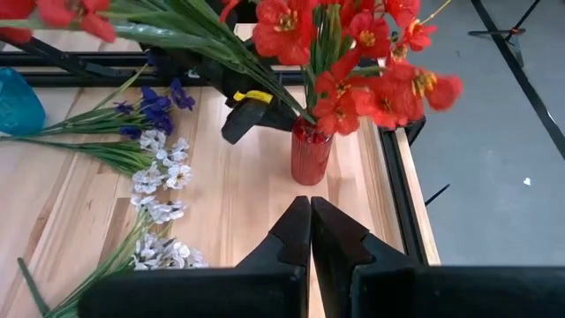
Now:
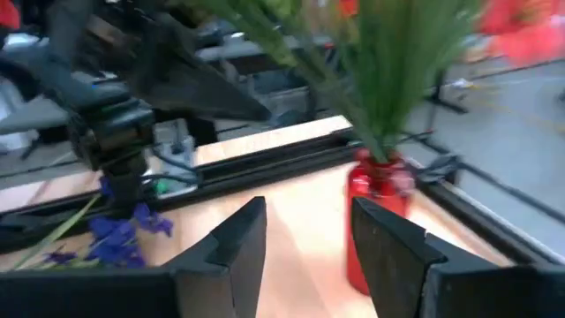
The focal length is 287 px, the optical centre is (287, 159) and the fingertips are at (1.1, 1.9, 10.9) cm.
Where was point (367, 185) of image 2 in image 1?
[303, 135]
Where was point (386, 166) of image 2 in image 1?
[314, 127]
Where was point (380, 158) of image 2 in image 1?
[310, 120]
